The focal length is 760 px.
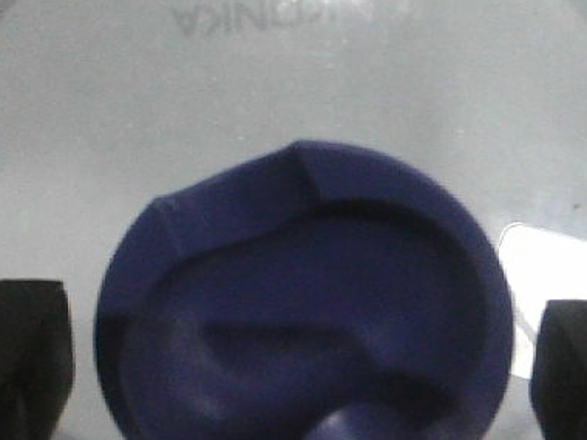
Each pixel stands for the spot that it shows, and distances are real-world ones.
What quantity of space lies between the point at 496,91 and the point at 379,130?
1.02 inches

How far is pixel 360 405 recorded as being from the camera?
0.386 feet

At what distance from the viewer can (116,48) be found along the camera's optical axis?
0.158 m

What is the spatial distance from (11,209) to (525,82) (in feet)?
0.376

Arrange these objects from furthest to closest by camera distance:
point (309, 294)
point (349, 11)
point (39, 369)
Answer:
point (349, 11) > point (309, 294) > point (39, 369)

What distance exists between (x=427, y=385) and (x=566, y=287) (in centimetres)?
6.8

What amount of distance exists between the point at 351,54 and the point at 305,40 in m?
0.010

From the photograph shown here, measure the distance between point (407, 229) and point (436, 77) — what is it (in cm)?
5.6

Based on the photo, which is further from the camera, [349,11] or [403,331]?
[349,11]

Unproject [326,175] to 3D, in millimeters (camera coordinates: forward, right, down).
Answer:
(110, 5, -7)

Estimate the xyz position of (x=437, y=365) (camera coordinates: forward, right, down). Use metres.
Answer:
(0.118, 0.022, 0.022)

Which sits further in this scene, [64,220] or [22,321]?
[64,220]

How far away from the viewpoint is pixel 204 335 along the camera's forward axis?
11.7 cm

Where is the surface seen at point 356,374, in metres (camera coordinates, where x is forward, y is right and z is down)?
(0.118, 0.010, 0.024)

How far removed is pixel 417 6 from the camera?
0.154 meters

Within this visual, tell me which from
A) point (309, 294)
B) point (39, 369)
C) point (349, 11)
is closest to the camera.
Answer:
point (39, 369)

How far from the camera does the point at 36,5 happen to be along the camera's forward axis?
156 millimetres

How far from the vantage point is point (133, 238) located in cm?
11.5

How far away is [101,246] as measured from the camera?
0.559ft

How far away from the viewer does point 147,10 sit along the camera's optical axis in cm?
15.6

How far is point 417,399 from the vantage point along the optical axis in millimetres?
119

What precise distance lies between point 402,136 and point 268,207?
0.058 metres

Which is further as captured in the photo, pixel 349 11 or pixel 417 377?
pixel 349 11
